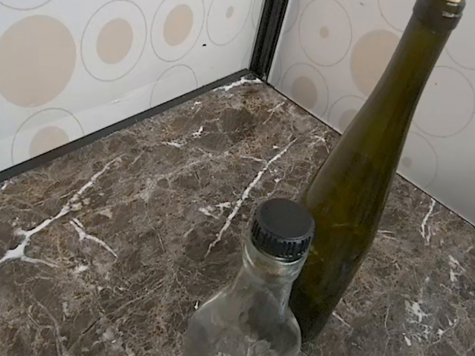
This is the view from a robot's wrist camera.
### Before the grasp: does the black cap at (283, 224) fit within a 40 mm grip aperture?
Yes.

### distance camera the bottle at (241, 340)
251 mm.

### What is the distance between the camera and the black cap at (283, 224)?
210 mm.

